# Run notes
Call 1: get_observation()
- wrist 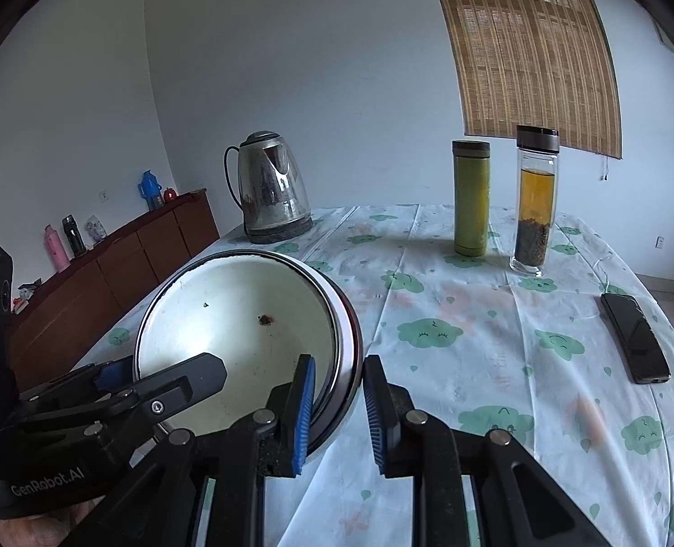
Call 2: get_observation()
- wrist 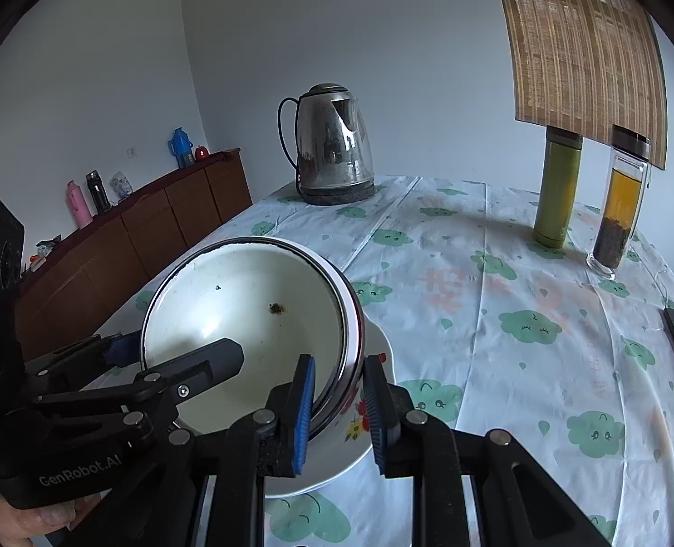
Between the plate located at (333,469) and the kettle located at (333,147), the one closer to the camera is the plate.
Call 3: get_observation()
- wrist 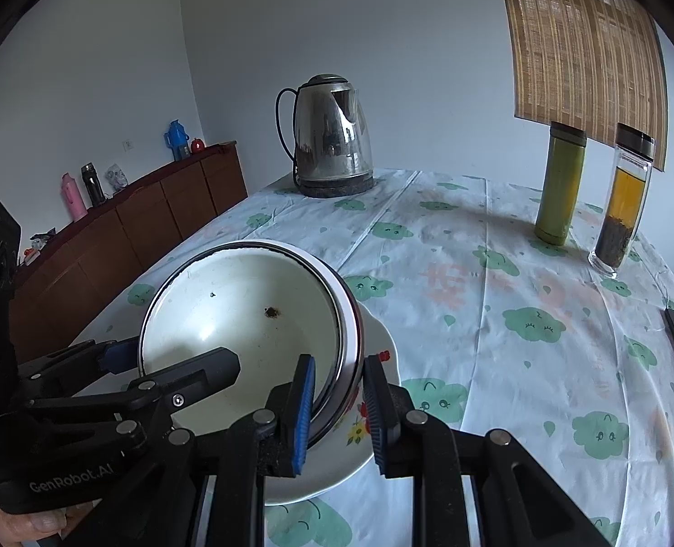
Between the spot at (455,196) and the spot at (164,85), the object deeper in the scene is the spot at (164,85).
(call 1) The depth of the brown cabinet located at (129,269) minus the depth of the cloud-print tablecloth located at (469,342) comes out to 134.4 centimeters.
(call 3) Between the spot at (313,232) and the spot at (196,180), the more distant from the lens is the spot at (196,180).
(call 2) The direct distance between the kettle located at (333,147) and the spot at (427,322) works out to 39.7 centimeters.
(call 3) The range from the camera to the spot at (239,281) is 16.0 centimeters.
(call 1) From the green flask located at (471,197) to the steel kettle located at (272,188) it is 40.4 centimeters.
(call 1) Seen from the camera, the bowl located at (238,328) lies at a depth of 16.1 centimeters.
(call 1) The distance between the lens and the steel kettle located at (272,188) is 57.8 centimeters.
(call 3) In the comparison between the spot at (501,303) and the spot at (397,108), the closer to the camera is the spot at (501,303).
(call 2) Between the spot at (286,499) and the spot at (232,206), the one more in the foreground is the spot at (286,499).
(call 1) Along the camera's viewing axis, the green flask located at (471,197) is 38.2 centimeters out.
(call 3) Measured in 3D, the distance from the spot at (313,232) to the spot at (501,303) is 27.9 centimeters.
